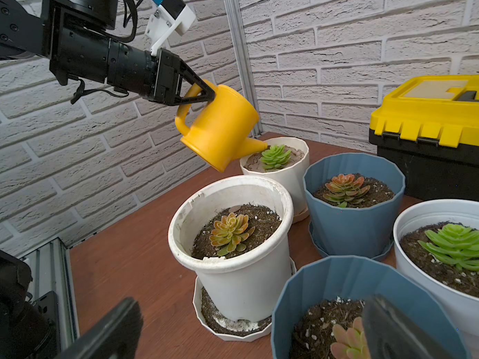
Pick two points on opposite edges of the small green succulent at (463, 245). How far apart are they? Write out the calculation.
Physical span ≈ 4.1 cm
Endpoints: (455, 266), (471, 229)
Apparent span = √((471 − 455)² + (266 − 229)²) = 40 px
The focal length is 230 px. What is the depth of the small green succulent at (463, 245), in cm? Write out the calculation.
Distance from the camera = focal length × physical span ÷ apparent span = 230 × 4.1 ÷ 40 = 23.6 cm
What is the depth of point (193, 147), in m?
0.399
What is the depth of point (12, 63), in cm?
50.1
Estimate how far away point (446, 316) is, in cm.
17.4
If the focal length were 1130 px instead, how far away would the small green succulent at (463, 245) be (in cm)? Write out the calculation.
Distance from the camera = focal length × physical span ÷ apparent span = 1130 × 4.1 ÷ 40 = 115.8 cm
